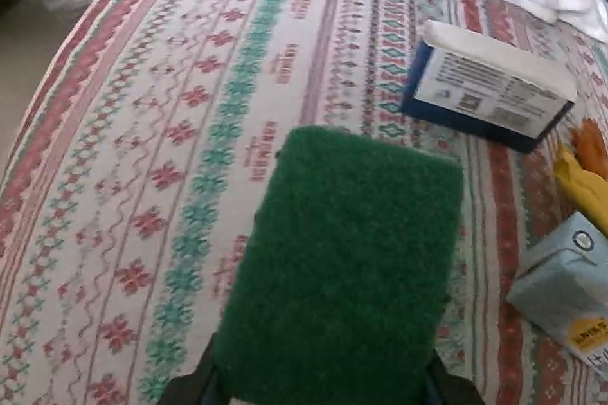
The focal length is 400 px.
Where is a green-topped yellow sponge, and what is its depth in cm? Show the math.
Location: (342, 278)
Opposite edges: (243, 254), (445, 307)
Size in the image = sqrt((445 - 243)^2 + (307 - 254)^2) = 209 px
Physical size: about 5.9 cm
Distance = focal length * physical size / size in the image = 400 * 5.9 / 209 = 11.3 cm
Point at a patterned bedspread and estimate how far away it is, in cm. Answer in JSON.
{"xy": [130, 200], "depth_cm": 19.0}
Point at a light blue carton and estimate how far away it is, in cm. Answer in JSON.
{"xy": [573, 290], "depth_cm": 15.8}
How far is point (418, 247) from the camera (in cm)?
11.1
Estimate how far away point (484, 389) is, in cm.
17.8
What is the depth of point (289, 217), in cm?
11.5
